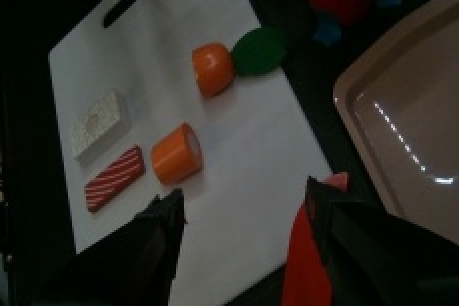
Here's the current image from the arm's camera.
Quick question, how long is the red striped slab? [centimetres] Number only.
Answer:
7.6
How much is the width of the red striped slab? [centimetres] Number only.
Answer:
3.1
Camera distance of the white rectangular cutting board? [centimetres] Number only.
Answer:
40.7
